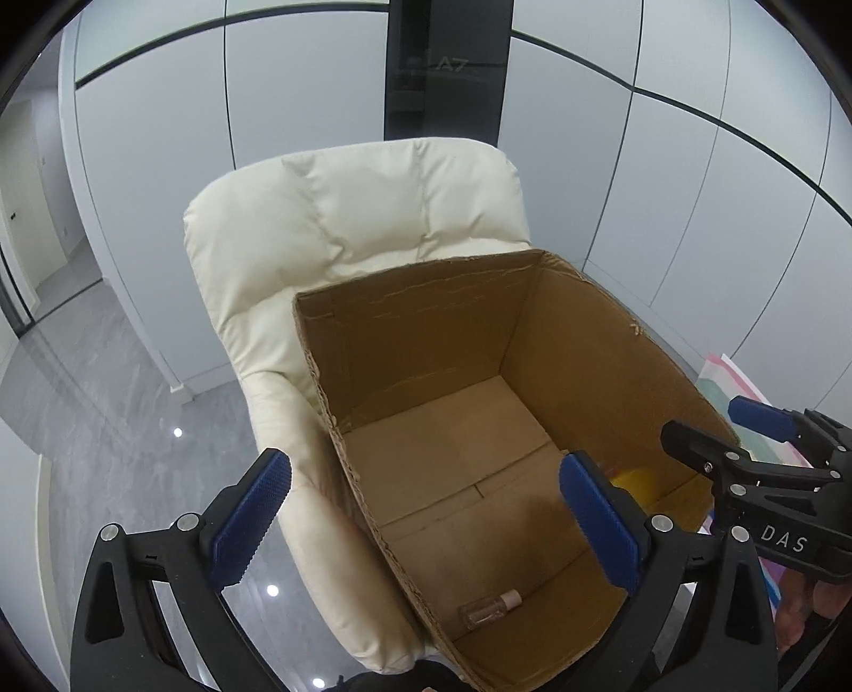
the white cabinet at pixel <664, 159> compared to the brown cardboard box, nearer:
the brown cardboard box
